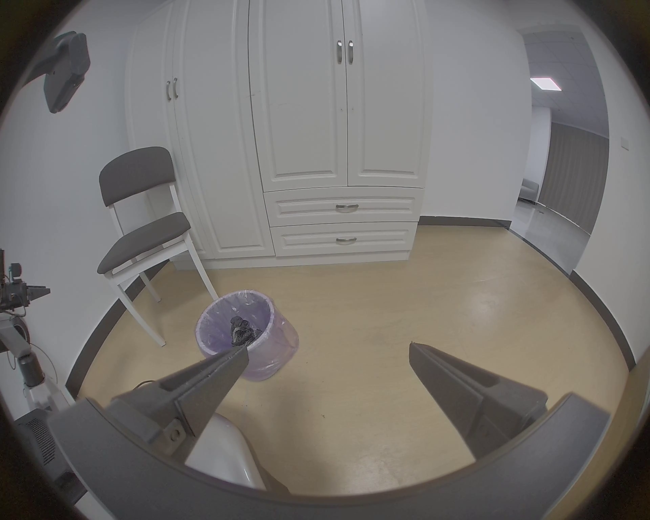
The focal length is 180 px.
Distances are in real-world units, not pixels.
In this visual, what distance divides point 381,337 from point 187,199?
1.148 meters

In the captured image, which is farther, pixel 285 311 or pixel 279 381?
pixel 285 311

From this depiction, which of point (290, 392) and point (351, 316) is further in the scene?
point (351, 316)

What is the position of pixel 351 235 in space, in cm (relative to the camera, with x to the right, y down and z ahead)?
(14.0, -13.5, 92.1)

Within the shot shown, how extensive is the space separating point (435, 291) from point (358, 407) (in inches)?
26.25

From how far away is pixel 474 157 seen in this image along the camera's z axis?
3.619ft

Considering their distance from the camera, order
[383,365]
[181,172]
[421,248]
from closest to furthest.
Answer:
[383,365] < [181,172] < [421,248]

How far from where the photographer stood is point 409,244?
37.81 inches

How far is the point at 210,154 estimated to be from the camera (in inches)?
25.73

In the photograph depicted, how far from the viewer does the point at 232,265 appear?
3.371 ft

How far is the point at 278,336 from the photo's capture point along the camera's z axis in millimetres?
445

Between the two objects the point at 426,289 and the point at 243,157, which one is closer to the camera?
the point at 243,157

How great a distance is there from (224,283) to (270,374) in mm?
658

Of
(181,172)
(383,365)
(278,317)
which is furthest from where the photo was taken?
(181,172)

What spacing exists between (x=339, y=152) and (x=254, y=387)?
0.961 metres

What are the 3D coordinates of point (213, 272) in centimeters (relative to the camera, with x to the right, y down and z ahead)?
(-71.6, 7.7, 101.6)

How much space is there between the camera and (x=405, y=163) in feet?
2.334

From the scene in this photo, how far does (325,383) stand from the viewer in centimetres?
49.6

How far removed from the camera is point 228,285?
2.982 feet

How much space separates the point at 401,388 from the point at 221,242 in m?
1.088

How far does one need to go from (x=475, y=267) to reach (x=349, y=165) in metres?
1.022

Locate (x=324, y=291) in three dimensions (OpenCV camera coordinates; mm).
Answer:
(-4, 153, 851)

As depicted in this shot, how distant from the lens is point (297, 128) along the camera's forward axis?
0.628m
